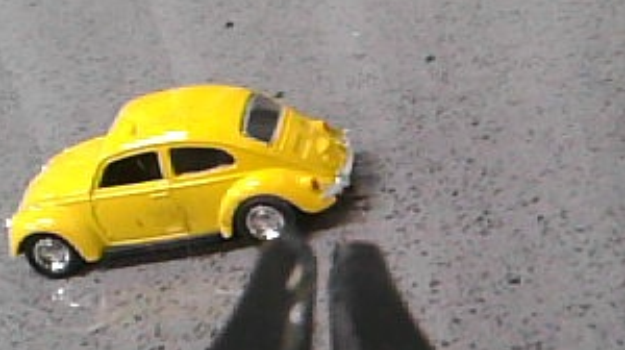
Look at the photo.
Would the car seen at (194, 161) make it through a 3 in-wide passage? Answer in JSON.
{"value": true}

